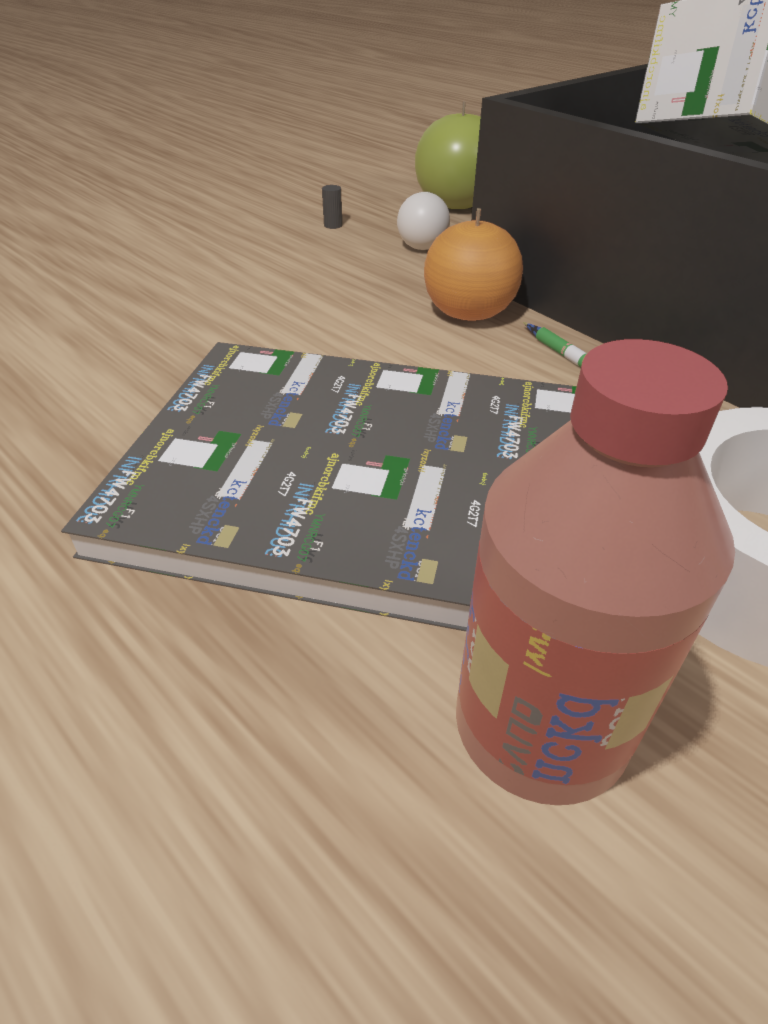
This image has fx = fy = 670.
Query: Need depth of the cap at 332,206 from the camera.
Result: approximately 57.1 cm
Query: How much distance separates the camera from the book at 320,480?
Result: approximately 31.1 cm
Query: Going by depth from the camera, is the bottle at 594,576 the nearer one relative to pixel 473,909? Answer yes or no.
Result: yes
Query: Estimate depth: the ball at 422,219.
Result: approximately 51.9 cm
